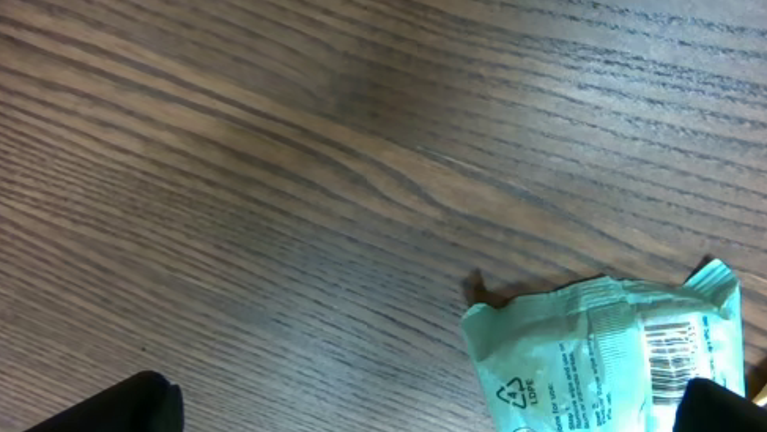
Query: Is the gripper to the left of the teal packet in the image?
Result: Yes.
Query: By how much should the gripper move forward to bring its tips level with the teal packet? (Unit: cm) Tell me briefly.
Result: It's 4 cm.
